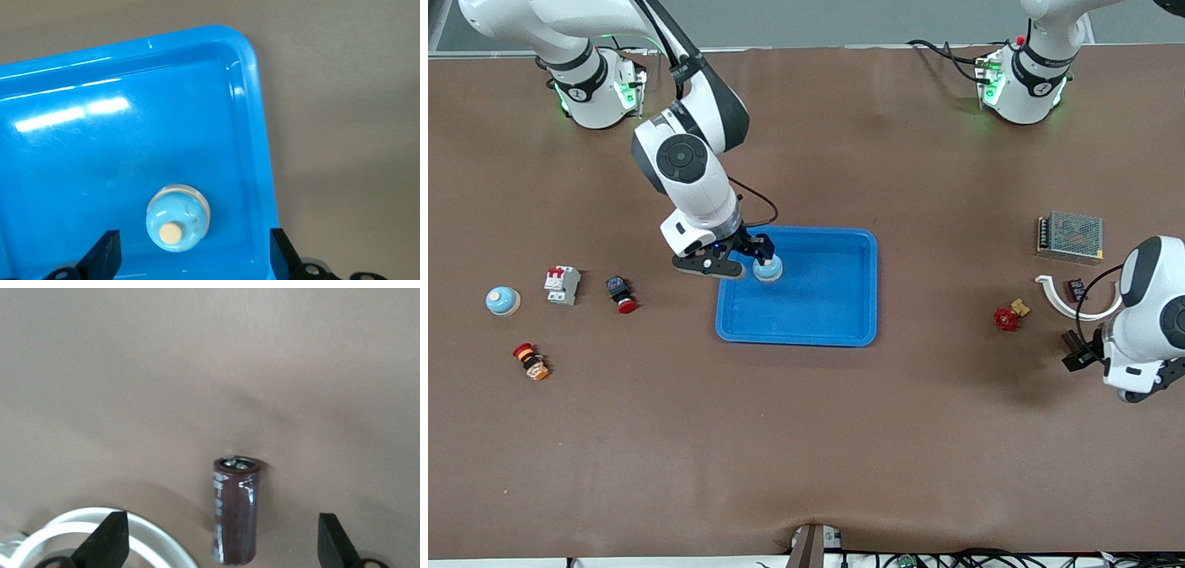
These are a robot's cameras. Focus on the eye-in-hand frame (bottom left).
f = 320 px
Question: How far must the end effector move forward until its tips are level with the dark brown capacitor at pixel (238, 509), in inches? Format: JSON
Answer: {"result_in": 1.1}

